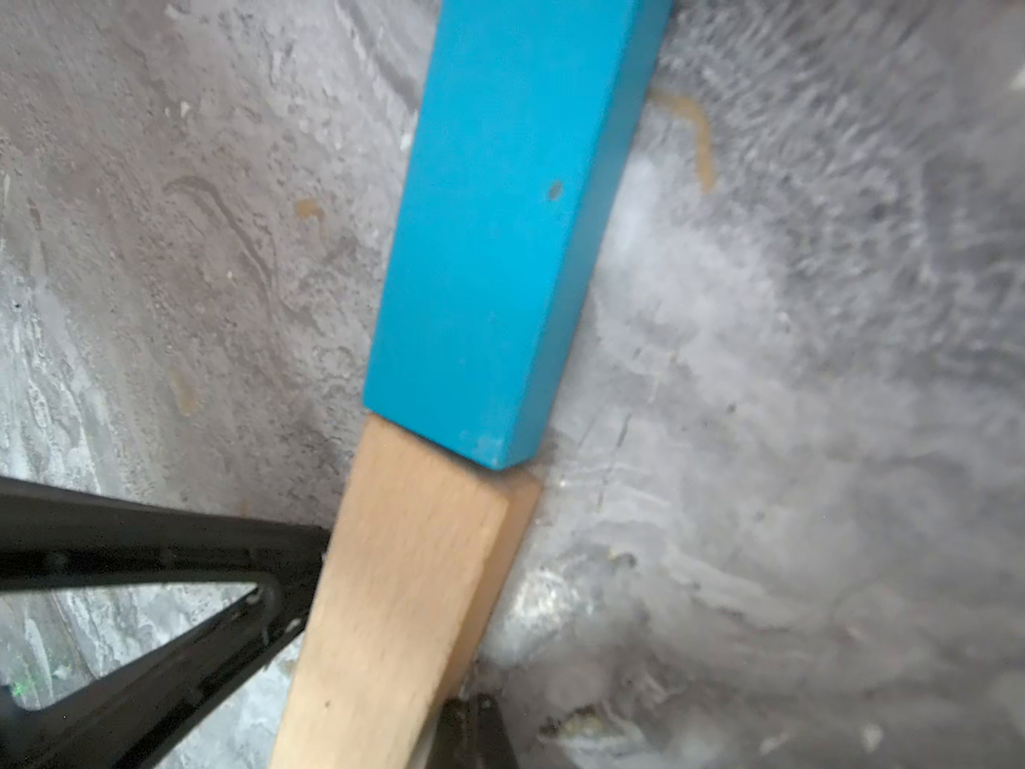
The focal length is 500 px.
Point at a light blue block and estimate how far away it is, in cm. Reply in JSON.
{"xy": [538, 72], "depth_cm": 6.5}
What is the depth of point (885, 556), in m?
0.06
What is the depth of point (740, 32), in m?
0.07
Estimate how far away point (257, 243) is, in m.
0.12
